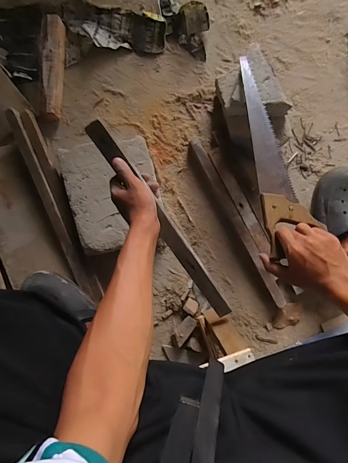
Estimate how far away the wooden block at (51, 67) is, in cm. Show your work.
Opposite edges: (52, 14), (52, 122)
Actual size: about 26.5 cm
Apparent size = 122 - 14 = 108 px
Focal length: about 290 px
Distance = focal length * actual size / apparent size = 290 * 26.5 / 108 = 71.2 cm
